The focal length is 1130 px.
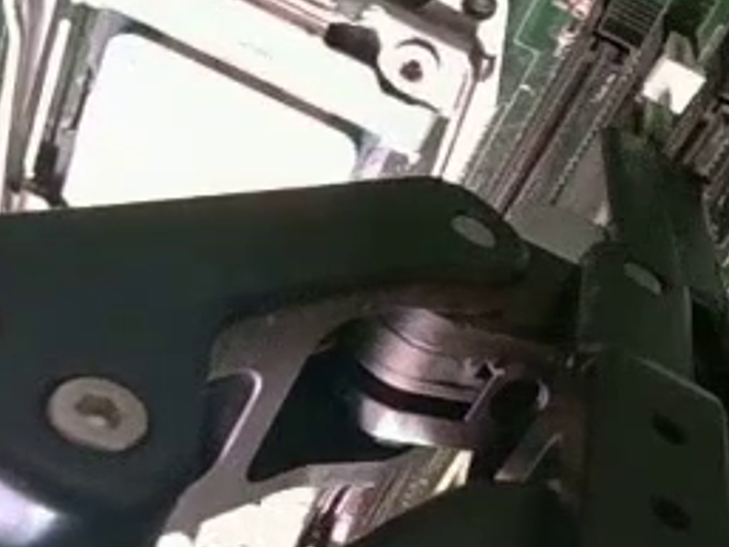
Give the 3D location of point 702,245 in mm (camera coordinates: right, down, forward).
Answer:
(43, -4, 140)

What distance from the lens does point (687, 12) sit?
0.17m

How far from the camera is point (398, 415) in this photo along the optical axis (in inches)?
4.41

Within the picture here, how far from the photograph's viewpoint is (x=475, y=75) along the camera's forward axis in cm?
17.8

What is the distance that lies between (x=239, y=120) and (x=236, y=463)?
9.7cm

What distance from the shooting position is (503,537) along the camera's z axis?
8.6cm

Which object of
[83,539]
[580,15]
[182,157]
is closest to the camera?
[83,539]

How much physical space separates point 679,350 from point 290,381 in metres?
0.04

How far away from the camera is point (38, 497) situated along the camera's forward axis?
7.2 centimetres

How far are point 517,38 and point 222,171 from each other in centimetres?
5.5

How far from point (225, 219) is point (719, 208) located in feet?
0.33

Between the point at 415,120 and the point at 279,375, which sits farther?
the point at 415,120

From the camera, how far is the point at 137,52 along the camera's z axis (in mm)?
186

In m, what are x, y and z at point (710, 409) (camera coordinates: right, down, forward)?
(0.031, 0.012, 0.098)

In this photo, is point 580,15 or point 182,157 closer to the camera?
point 580,15

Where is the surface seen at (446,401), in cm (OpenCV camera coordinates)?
(0.9, 1.3, 11.4)

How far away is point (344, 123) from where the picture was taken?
7.32 inches

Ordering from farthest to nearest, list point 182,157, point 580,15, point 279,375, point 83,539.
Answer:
1. point 182,157
2. point 580,15
3. point 279,375
4. point 83,539

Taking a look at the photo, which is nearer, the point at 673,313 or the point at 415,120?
the point at 673,313

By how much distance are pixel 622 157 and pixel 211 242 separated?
73mm

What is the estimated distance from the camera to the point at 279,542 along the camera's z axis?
0.26 meters

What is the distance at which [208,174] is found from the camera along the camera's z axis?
0.20m
